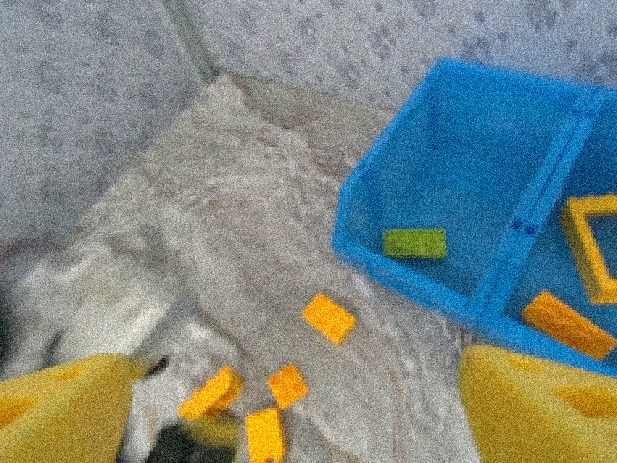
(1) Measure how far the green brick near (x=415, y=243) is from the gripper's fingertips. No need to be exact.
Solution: About 0.37 meters.
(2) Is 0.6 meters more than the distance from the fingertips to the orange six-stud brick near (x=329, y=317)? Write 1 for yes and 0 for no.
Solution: 1
